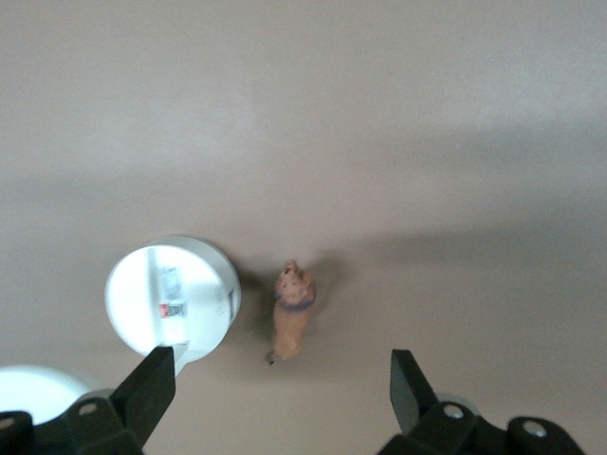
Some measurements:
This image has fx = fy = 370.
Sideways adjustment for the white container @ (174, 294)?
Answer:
left by 11.4 cm
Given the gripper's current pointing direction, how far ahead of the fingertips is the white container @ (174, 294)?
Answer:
17.8 cm
